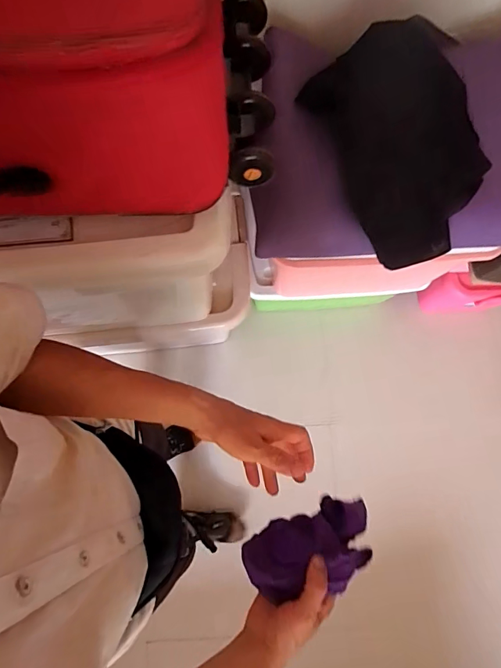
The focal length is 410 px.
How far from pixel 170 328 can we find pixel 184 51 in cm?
67.0

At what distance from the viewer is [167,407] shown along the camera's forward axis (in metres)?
0.421

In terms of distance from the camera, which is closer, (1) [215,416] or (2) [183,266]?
(1) [215,416]

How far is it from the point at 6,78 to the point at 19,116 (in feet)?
0.128

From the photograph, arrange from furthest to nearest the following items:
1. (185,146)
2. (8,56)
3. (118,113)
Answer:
(185,146) → (118,113) → (8,56)

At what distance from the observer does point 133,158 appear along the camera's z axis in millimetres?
402

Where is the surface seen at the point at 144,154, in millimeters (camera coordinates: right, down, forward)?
(-103, -175, 398)

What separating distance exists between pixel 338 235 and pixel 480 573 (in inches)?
75.36

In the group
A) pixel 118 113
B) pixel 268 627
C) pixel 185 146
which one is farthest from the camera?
pixel 268 627

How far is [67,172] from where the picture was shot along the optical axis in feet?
1.335

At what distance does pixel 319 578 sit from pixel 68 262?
464 millimetres

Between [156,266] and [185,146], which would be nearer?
[185,146]

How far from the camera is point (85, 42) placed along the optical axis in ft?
0.939

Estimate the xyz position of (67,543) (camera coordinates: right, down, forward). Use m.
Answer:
(-0.145, 0.166, 0.323)

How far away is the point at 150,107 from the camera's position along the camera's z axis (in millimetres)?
347

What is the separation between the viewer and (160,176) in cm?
42.9

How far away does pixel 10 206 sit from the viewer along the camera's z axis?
454 millimetres

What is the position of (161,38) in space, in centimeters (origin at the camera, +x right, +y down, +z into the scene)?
(-6.4, -21.4, 29.6)

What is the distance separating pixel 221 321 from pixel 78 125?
1.987 ft

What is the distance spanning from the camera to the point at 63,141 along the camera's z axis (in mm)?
370

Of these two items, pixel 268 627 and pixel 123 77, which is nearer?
pixel 123 77

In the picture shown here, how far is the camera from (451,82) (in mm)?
595

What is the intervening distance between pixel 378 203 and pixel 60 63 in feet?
1.629
